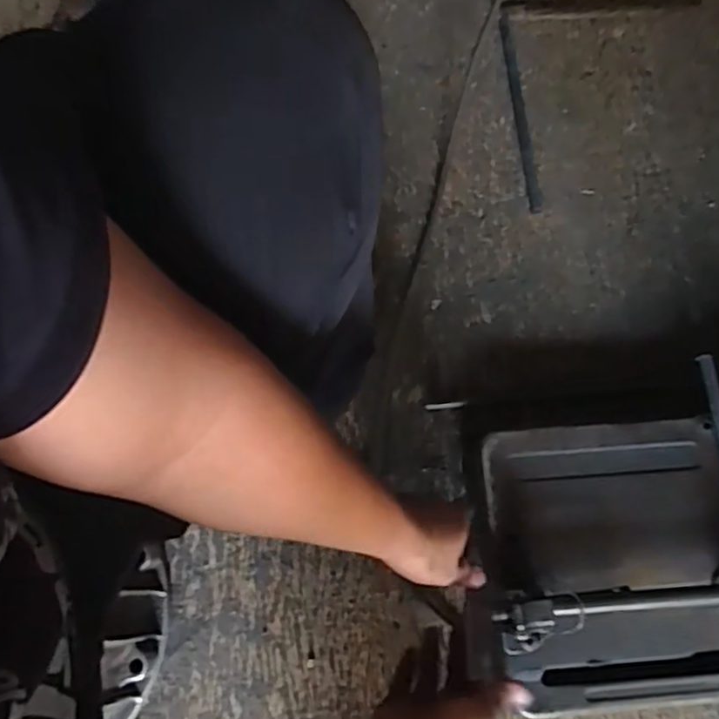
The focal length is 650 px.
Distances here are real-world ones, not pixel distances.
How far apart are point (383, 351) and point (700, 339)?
339 millimetres

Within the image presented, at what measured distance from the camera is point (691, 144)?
76.2 centimetres

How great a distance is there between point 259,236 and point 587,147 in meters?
0.575

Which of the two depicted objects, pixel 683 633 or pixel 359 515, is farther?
pixel 683 633

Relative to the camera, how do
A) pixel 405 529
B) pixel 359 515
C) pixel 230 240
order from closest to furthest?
pixel 230 240
pixel 359 515
pixel 405 529

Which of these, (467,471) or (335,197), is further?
(467,471)

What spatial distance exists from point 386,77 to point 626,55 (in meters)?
0.301

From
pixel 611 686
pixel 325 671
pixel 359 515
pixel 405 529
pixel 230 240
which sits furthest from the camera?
pixel 325 671

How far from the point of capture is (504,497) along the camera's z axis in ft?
1.972

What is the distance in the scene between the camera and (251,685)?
62.5 cm

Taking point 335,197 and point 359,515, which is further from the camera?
point 359,515

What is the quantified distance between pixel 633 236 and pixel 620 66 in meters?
0.229

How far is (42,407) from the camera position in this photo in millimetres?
208

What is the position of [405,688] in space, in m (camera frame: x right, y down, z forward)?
(0.038, 0.268, 0.528)

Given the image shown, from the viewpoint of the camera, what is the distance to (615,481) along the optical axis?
0.605 metres

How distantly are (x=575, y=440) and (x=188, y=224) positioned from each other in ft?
1.458

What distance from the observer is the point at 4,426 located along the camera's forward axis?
204 mm

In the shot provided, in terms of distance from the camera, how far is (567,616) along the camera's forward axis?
0.537 meters

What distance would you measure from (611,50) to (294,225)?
2.182 feet

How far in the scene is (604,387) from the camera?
0.674 m

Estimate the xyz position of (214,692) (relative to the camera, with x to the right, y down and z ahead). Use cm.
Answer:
(-13.8, 31.8, 62.3)

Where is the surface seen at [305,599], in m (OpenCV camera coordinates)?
(-0.053, 0.238, 0.644)

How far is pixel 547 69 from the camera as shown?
78.6 cm
